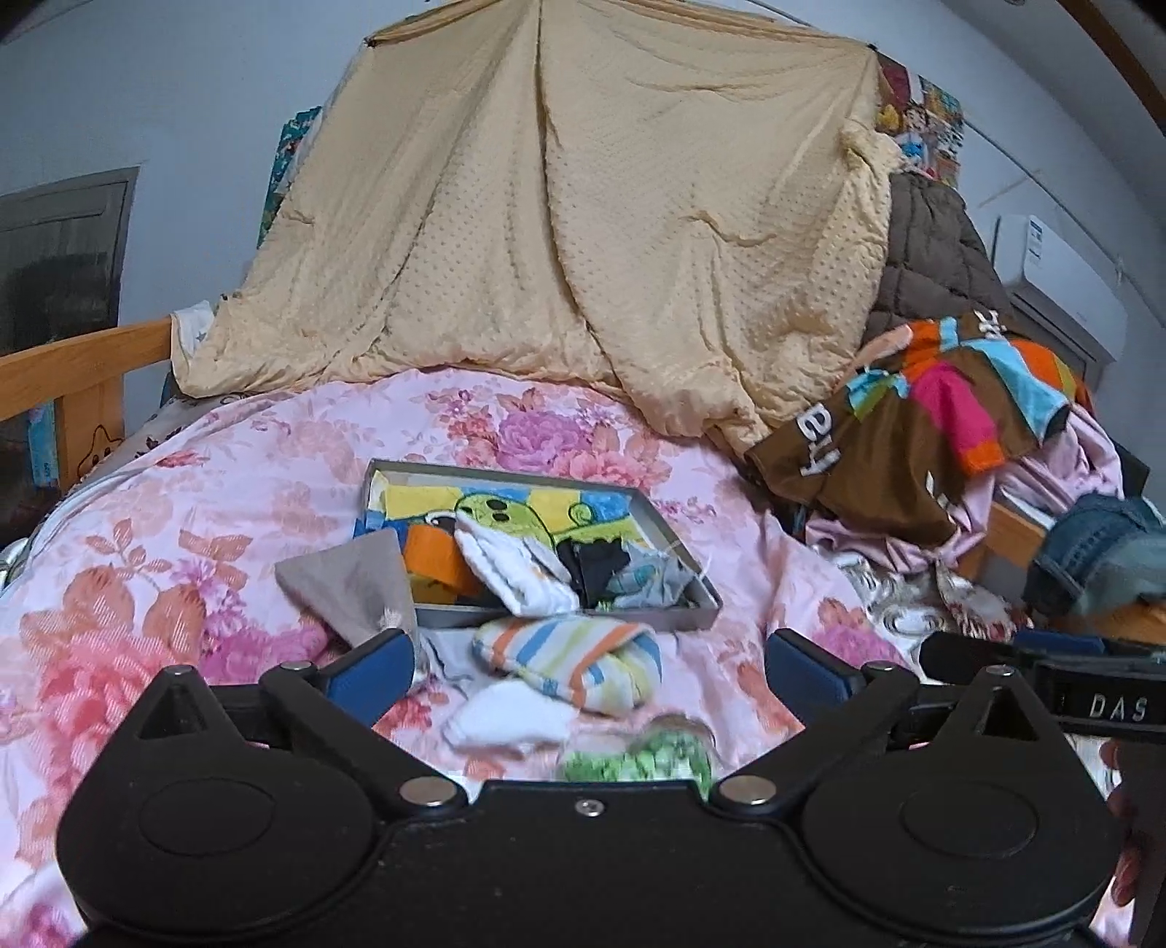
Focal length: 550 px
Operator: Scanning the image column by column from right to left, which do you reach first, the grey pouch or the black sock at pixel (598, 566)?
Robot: The black sock
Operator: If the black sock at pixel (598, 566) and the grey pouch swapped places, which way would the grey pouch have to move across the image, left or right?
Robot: Right
